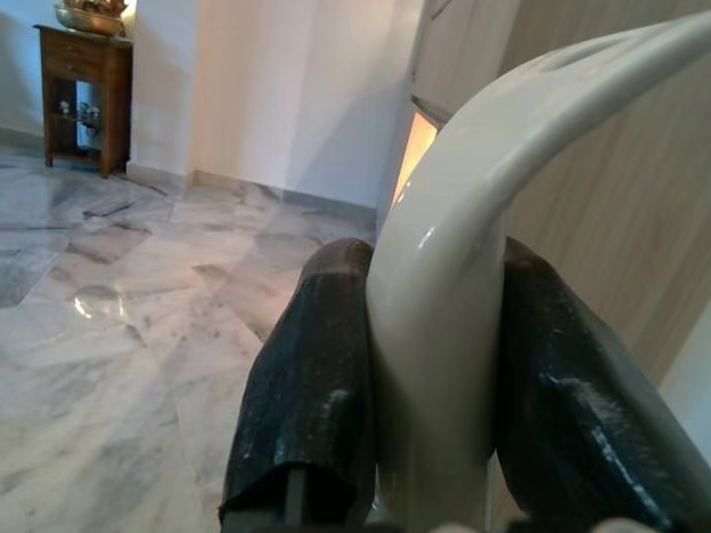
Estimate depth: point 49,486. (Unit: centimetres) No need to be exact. about 94 cm
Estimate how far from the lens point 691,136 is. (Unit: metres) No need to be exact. about 0.73 m
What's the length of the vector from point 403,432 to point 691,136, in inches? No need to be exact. about 35 in
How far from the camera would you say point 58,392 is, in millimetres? about 1188 mm
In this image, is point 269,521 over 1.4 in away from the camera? yes
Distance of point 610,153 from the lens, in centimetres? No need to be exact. about 74 cm
